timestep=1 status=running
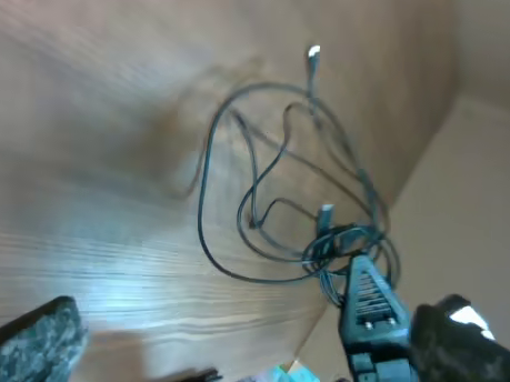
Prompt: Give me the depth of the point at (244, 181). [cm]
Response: 41.9 centimeters

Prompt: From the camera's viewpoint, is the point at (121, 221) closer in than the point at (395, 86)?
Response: yep

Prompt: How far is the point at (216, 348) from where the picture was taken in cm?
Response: 58.2 centimeters

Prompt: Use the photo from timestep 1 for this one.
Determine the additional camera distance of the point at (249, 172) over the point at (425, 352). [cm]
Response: 32.8 centimeters

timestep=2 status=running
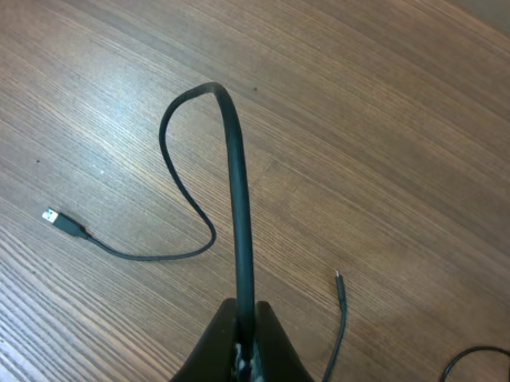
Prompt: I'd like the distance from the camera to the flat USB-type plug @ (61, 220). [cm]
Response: 36.6 centimeters

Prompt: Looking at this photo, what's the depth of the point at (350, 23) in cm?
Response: 42.5 centimeters

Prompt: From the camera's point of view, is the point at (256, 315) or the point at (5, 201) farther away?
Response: the point at (5, 201)

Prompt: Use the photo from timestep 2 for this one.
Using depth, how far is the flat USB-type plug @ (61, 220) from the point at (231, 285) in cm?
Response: 18.7 centimeters

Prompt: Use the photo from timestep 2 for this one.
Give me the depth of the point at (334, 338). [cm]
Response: 36.2 centimeters

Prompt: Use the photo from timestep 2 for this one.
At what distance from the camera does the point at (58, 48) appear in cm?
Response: 40.5 centimeters

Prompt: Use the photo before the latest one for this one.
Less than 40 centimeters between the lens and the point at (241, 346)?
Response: nope

